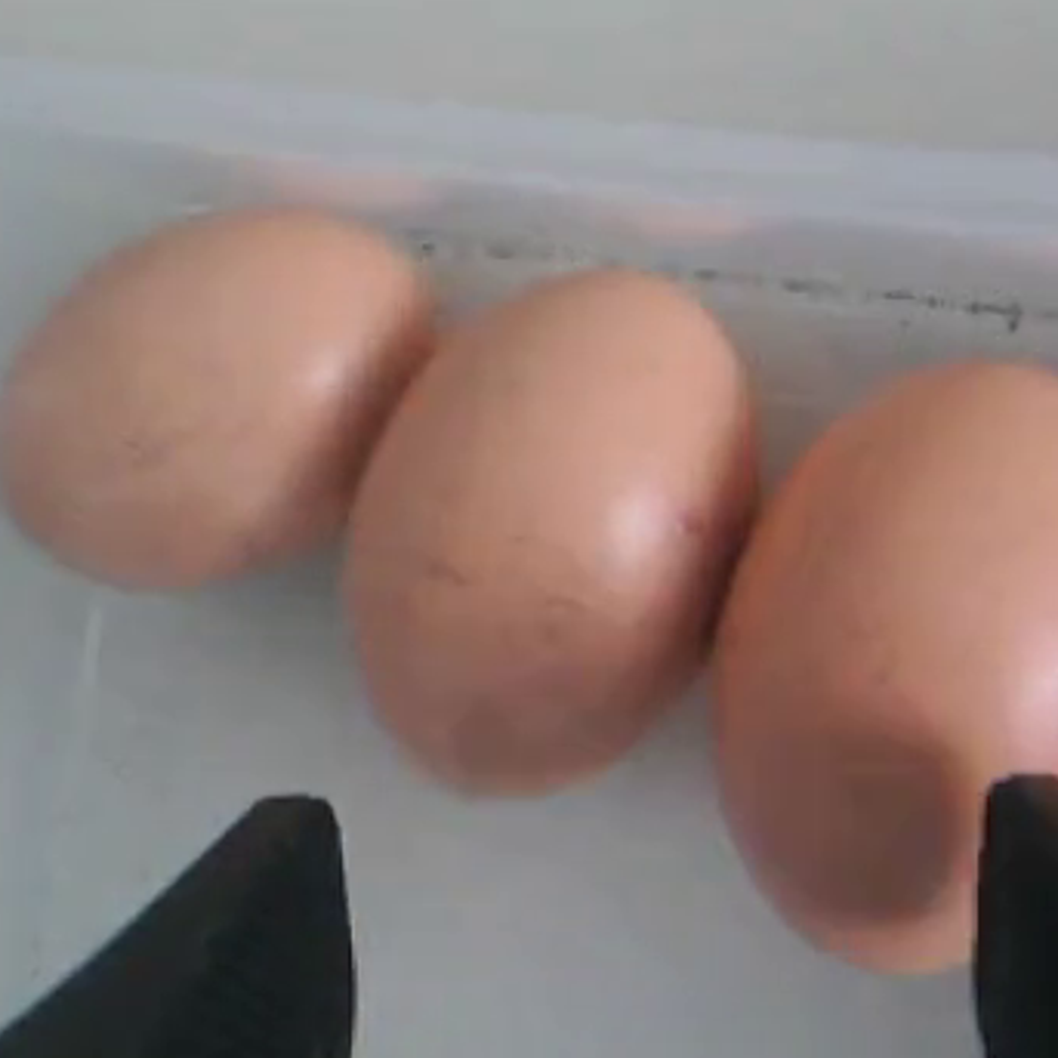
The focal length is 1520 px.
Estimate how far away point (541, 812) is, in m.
0.199
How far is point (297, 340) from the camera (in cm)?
16.3
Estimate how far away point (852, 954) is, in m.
0.145
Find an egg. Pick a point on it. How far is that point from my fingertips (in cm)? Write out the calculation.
Where the fingertips would meet: at (658, 905), depth ≈ 12.0 cm
Egg: at (948, 606), depth ≈ 13.3 cm
Ahead = object depth − fingertip depth = 13.3 − 12.0 = 1.3 cm
Right of the fingertips ≈ 2.5 cm
Down from the fingertips ≈ -2.3 cm
Straight-line distance = √(ahead² + right² + down²) = √(1.3² + 2.5² + (-2.3)²) = 3.6 cm
